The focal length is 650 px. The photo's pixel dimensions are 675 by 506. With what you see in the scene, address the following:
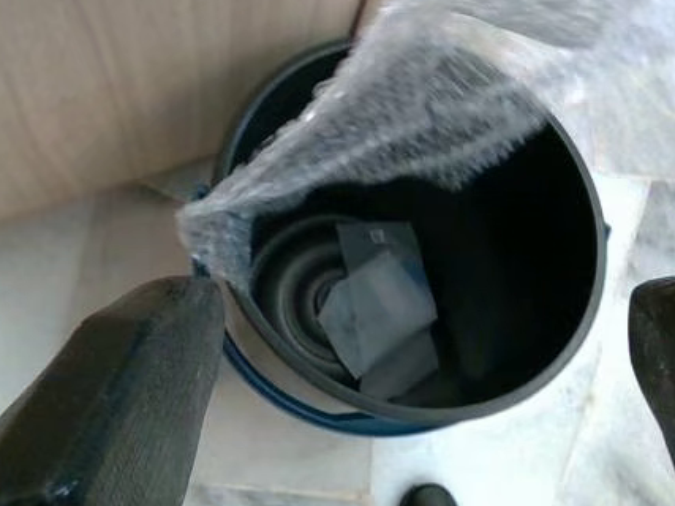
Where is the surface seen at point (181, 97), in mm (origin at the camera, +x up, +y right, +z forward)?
(123, -123, 514)

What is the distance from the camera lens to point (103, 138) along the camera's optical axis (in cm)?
52.5

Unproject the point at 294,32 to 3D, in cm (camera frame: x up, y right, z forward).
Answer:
(17.0, -3.3, 49.6)

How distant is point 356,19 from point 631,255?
1.628 feet

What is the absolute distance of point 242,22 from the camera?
45.7 cm

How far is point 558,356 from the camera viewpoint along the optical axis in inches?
17.28

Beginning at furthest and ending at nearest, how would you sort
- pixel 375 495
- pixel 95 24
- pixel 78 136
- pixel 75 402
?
pixel 375 495 → pixel 78 136 → pixel 95 24 → pixel 75 402

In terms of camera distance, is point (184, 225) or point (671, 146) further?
point (671, 146)

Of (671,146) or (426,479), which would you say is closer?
(426,479)

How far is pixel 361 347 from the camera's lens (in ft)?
2.20

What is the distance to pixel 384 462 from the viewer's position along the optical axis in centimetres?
65.9

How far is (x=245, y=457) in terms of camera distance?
2.094 feet

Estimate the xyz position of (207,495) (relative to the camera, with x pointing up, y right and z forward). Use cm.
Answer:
(-23.3, -12.4, 62.2)

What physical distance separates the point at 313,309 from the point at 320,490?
183mm

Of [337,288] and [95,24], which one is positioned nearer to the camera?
[95,24]

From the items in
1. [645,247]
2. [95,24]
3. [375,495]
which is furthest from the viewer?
[645,247]

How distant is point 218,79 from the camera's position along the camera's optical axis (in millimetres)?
513

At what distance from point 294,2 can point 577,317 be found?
1.004 ft

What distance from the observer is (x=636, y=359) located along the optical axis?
0.10 metres

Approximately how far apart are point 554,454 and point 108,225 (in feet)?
1.76

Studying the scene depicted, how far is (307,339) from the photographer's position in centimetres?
67.1

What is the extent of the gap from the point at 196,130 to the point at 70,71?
15.6cm

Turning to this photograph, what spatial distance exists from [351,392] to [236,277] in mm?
105
